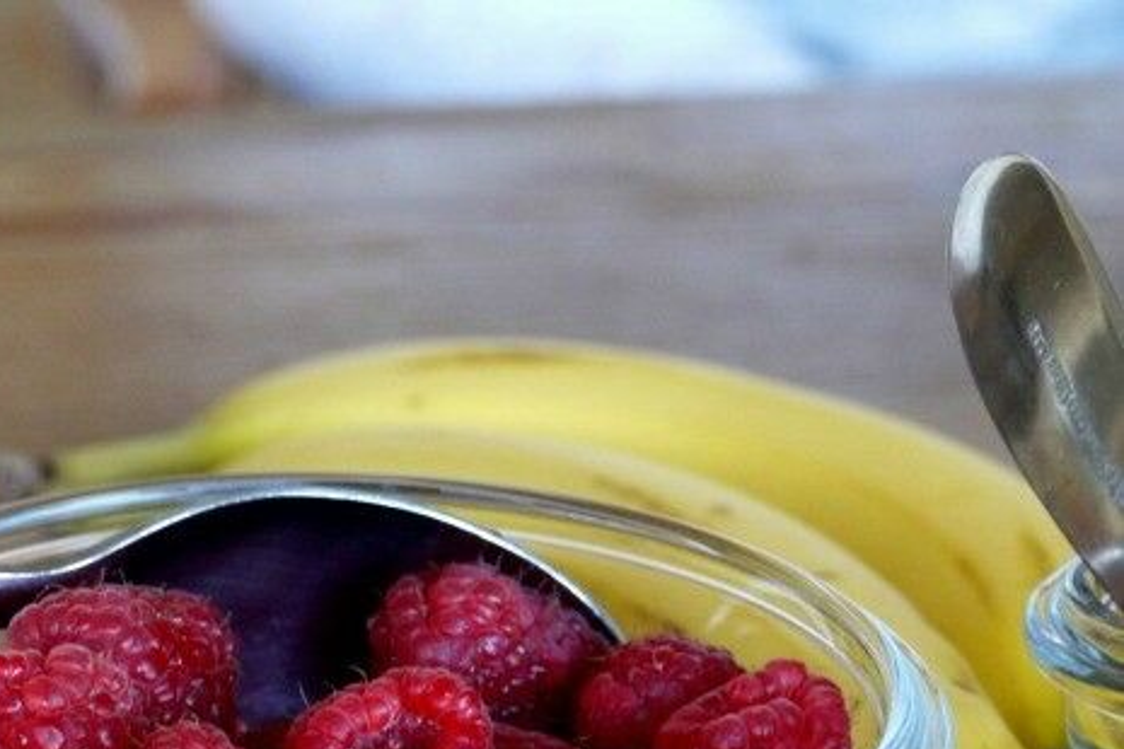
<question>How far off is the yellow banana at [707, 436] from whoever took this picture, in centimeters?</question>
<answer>46.5 centimeters.</answer>
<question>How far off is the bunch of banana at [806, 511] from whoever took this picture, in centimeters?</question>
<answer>44.5 centimeters.</answer>
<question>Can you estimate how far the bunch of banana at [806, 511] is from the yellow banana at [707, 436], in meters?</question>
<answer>0.025 meters.</answer>
